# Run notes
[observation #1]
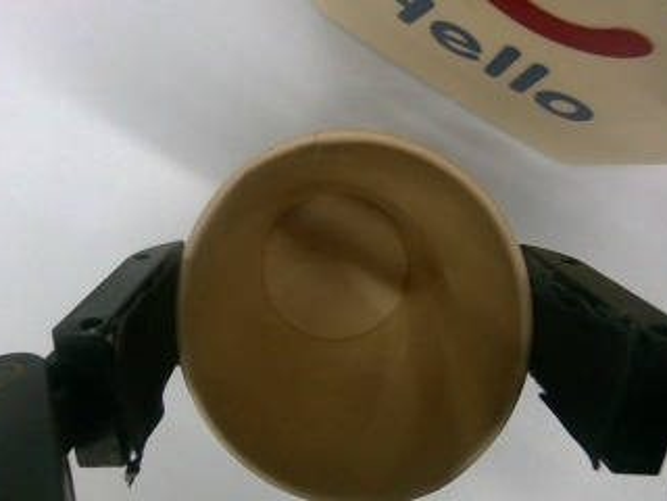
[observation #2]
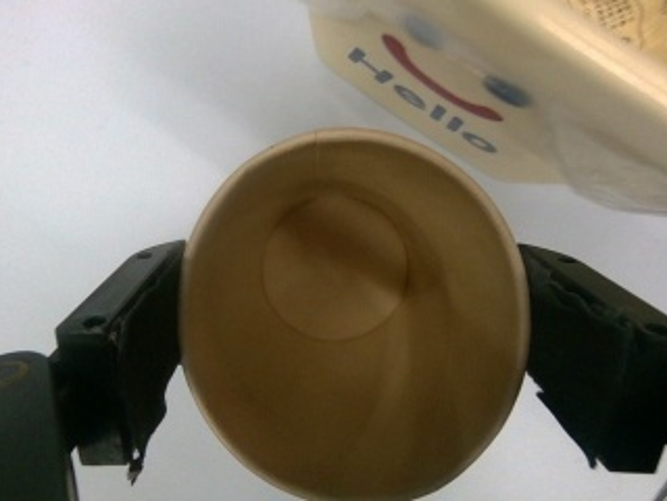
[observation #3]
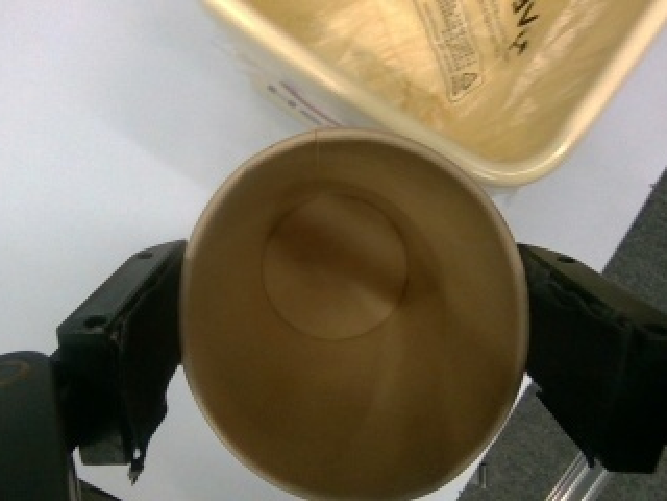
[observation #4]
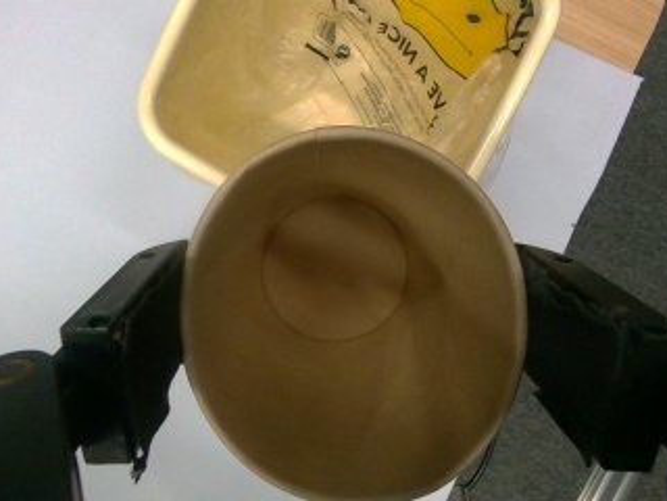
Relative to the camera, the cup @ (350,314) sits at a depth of 17 cm.
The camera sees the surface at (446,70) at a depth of 30 cm.
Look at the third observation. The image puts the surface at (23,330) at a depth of 29 cm.
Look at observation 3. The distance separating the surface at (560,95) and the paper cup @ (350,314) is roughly 12 cm.
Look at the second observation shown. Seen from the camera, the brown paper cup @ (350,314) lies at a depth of 16 cm.
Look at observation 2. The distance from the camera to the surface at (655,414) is 7 cm.
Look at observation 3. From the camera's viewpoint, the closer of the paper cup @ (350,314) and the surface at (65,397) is the surface at (65,397).
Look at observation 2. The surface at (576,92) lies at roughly 9 cm from the camera.
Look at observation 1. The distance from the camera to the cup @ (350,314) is 17 cm.
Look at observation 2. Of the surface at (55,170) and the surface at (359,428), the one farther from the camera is the surface at (55,170).
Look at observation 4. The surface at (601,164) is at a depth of 37 cm.
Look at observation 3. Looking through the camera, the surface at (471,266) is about 10 cm away.
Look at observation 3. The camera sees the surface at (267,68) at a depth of 20 cm.
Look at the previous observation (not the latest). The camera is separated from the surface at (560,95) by 18 cm.
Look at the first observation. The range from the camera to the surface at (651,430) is 7 cm.
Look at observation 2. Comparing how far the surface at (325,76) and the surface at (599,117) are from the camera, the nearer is the surface at (599,117).
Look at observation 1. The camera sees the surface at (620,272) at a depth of 18 cm.
